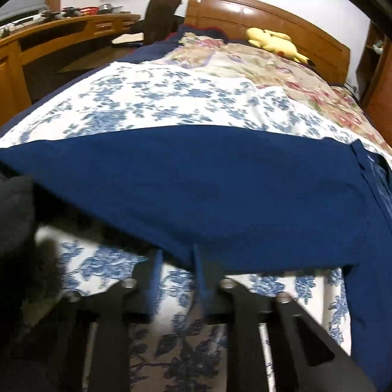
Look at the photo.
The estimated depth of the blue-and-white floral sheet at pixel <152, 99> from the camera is 22.7 cm.
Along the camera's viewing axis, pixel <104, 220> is 10.1 cm out.
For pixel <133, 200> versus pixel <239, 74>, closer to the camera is pixel <133, 200>.
